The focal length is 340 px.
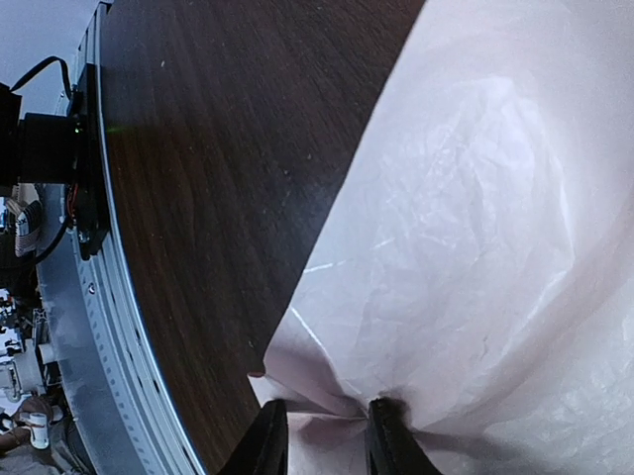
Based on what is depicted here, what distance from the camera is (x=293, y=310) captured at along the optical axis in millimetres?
116

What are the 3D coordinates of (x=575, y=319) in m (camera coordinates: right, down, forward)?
(0.065, 0.021, 0.067)

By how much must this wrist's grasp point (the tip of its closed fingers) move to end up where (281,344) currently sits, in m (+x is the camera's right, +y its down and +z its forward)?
(-0.016, -0.014, 0.027)

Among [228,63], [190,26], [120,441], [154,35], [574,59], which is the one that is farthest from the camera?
[120,441]

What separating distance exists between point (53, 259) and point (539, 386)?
550mm

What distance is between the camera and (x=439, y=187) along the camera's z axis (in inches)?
3.43

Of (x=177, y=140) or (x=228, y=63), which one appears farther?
(x=177, y=140)

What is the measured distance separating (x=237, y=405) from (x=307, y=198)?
0.102 metres

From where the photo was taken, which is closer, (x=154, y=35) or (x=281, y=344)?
(x=281, y=344)

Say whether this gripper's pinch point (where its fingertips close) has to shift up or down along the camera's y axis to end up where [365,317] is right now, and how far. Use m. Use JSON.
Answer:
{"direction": "up", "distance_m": 0.030}

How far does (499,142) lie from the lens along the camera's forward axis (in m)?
0.078

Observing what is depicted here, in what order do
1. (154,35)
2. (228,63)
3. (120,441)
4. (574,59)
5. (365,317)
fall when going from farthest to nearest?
(120,441) > (154,35) > (228,63) > (365,317) > (574,59)

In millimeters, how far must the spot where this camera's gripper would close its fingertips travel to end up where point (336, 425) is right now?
12

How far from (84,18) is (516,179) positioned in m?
0.511

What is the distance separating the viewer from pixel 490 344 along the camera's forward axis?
78 millimetres

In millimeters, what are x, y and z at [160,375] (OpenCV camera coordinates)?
(-102, 89, 184)

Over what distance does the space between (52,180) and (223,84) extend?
215 millimetres

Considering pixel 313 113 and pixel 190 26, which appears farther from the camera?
pixel 190 26

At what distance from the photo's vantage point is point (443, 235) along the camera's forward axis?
0.087 metres

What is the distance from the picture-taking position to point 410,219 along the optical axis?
3.62 inches

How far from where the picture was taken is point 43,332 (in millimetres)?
513

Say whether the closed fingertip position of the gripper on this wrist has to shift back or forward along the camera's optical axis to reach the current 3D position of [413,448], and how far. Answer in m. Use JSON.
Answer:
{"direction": "back", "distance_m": 0.029}

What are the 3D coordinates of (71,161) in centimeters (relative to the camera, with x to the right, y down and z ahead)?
(-21.5, -6.4, 22.9)

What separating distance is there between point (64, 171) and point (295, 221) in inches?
9.76

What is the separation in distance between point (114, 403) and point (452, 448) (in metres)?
0.312

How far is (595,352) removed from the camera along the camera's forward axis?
6.3 centimetres

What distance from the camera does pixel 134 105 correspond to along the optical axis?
7.66 inches
